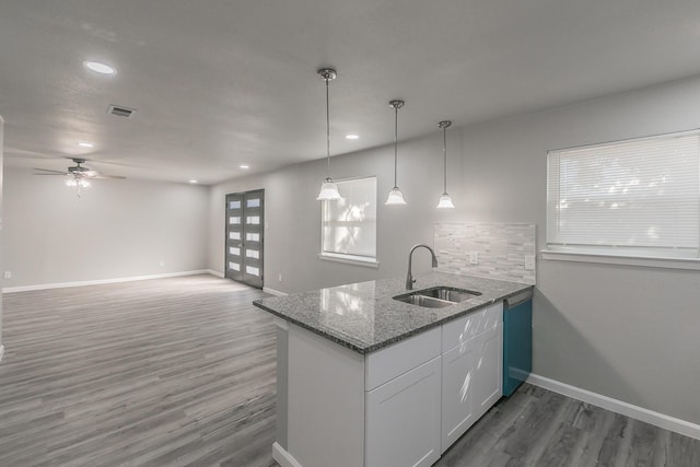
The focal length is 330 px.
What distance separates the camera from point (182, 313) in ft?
16.8

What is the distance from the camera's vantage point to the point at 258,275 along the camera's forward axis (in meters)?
6.99

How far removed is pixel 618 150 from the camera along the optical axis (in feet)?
8.37

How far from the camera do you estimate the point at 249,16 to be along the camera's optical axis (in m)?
1.65

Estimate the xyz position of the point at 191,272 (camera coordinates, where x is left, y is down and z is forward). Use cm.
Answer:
(430, 107, 886)

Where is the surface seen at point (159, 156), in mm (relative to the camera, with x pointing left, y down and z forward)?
(2975, -1193, 5078)

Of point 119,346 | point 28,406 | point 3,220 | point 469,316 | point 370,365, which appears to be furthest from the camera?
point 3,220

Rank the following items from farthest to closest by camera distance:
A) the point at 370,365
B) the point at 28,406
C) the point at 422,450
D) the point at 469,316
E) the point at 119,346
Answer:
the point at 119,346 > the point at 28,406 > the point at 469,316 > the point at 422,450 > the point at 370,365

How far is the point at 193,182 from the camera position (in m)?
8.26

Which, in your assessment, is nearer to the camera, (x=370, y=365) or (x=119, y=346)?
(x=370, y=365)

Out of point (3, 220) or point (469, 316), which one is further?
point (3, 220)

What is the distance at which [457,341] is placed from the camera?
2.03 meters

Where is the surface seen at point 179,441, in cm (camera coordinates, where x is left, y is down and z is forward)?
(112, 137, 214)

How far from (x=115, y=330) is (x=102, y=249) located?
415 centimetres

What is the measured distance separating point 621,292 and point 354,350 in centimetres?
234

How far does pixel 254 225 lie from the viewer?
23.5 ft

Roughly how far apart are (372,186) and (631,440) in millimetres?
3499

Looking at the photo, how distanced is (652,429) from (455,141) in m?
2.83

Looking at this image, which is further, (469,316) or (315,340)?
(469,316)

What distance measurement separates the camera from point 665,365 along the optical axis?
2.35 m

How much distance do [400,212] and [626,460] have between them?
9.33ft

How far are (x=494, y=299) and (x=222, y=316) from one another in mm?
4034

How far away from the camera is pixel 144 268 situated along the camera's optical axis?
805 centimetres
